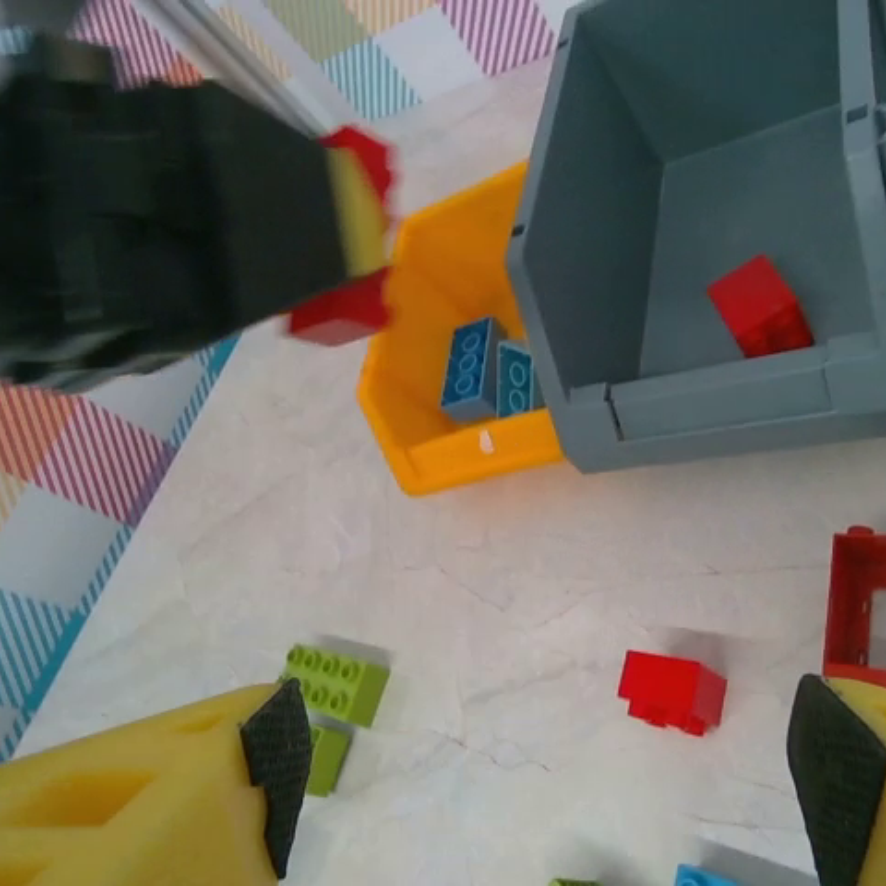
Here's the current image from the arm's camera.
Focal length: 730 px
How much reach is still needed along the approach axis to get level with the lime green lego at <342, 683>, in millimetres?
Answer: roughly 220 millimetres
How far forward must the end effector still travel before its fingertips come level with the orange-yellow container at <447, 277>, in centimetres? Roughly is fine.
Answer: roughly 41 centimetres
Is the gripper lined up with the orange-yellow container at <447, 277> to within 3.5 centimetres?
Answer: nope
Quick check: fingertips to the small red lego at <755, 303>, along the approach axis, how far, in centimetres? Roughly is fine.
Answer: roughly 26 centimetres
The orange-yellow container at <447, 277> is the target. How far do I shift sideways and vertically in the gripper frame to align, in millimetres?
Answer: 62 millimetres to the left, 40 millimetres down
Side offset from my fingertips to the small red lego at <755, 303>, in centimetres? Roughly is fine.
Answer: 10 centimetres to the right
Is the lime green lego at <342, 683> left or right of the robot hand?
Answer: left
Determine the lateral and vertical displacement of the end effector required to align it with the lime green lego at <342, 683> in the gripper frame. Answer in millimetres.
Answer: 105 millimetres to the left, 211 millimetres down
